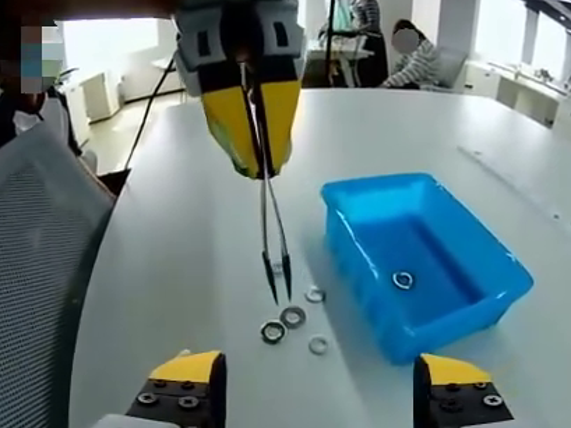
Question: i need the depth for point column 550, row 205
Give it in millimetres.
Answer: 320 mm

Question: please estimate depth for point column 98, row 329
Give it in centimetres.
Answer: 20.2 cm

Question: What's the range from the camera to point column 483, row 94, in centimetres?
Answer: 246.1 cm

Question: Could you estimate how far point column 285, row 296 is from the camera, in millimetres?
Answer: 232 mm

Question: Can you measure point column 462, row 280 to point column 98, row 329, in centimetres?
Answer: 32.3 cm

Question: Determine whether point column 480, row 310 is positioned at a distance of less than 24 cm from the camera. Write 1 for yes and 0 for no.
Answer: 1

